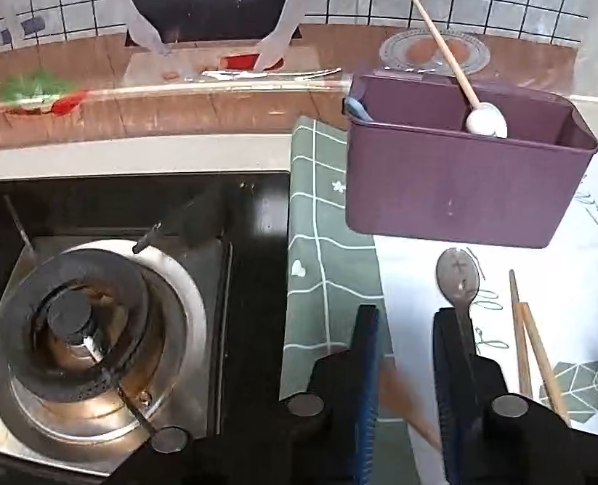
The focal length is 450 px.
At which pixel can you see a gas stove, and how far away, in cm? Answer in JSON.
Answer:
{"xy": [91, 325], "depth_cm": 26.4}

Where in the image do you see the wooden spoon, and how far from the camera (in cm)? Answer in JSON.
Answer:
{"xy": [406, 402], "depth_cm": 25.7}

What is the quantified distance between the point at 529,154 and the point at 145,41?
0.376m

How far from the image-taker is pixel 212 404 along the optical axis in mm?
254

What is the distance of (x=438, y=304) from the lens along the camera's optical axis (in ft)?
1.011

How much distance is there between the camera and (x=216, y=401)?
0.259 m

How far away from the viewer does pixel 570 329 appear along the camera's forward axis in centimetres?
28.3

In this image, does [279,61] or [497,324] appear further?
[279,61]

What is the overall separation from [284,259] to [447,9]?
283 mm

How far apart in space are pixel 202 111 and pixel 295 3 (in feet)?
0.482

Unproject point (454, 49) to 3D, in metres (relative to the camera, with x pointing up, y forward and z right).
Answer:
(0.197, 0.404, 0.153)

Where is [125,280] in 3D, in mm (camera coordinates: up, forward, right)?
(-27, 287, -119)

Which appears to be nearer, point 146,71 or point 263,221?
point 263,221

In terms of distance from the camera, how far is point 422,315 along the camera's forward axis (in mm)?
303

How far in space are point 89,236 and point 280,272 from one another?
170 millimetres

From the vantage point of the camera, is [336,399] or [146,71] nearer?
[336,399]

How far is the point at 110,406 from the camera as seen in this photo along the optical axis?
9.68 inches

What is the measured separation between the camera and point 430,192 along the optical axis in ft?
1.040

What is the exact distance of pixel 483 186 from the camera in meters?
0.304
